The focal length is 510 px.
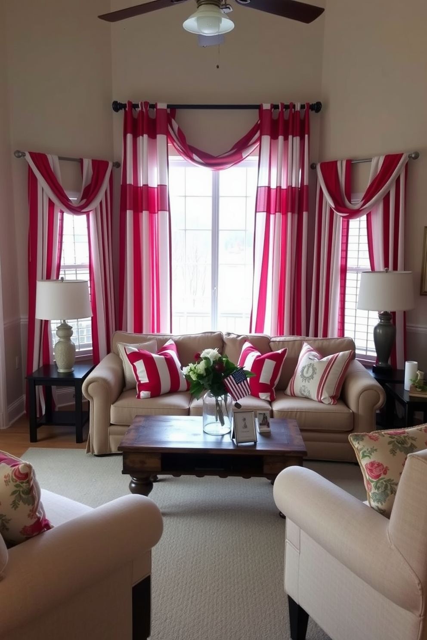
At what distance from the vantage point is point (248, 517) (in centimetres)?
308

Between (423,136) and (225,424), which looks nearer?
(225,424)

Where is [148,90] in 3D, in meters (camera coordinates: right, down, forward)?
(-0.61, -2.17, 4.86)

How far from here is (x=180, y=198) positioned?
5.06 meters

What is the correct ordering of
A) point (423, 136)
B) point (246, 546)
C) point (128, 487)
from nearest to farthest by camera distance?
point (246, 546)
point (128, 487)
point (423, 136)

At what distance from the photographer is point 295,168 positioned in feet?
15.7

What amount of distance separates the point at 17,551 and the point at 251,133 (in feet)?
13.7

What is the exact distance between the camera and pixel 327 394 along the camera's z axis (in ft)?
12.4

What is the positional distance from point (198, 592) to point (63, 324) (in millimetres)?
2560

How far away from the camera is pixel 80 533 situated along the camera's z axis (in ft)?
5.48

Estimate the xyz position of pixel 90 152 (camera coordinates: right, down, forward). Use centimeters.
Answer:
(-115, -156, 481)

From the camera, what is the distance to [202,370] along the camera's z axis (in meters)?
2.96

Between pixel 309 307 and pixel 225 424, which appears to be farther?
pixel 309 307

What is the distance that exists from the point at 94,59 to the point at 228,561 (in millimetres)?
4349

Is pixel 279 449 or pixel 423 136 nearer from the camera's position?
pixel 279 449

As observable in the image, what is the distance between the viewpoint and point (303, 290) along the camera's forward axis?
4906mm

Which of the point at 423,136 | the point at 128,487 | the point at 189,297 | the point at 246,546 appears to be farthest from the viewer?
the point at 189,297

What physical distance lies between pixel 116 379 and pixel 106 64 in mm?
2980

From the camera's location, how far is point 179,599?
236cm

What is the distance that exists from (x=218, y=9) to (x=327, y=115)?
2.48 meters

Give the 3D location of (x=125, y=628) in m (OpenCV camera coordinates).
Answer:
(-0.31, 1.10, 1.83)

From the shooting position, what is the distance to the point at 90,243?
478 centimetres

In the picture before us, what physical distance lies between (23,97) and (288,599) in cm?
437
